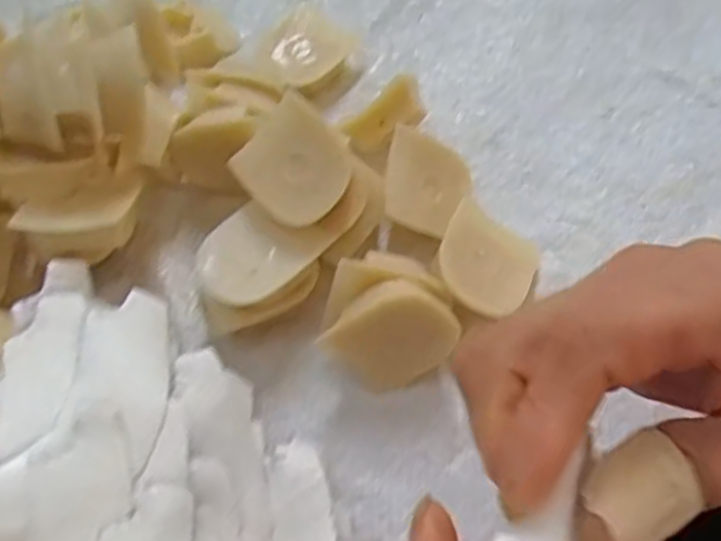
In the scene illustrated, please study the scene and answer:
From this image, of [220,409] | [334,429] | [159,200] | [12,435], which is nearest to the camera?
[12,435]

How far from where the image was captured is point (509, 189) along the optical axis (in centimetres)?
33.5

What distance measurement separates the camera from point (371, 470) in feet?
0.925

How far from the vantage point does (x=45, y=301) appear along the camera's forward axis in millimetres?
259

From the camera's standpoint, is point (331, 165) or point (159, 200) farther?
point (159, 200)

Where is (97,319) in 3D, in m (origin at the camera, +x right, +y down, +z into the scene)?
(-0.089, 0.017, 0.257)

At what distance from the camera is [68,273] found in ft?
0.888

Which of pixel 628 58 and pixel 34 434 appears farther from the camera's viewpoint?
pixel 628 58

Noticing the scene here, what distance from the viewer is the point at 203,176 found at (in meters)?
0.329

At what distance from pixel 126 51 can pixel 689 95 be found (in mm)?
247

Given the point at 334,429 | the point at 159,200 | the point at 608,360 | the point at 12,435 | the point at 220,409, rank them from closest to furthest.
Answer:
the point at 608,360
the point at 12,435
the point at 220,409
the point at 334,429
the point at 159,200

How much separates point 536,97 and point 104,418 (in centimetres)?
24.0

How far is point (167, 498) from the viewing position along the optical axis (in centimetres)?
24.0

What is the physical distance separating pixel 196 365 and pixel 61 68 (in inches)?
4.45

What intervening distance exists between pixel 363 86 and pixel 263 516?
20.7cm

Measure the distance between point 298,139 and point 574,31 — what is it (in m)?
0.171

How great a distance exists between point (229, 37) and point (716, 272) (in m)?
0.290

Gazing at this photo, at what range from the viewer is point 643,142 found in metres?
0.341

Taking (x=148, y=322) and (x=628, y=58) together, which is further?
(x=628, y=58)

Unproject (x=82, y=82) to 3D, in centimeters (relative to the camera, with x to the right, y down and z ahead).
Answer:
(-9.6, -6.5, 26.2)

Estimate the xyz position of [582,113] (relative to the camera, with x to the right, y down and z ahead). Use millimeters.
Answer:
(103, -73, 352)

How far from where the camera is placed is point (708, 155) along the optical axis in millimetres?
334

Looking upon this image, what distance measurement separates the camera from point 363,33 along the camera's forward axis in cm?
38.3
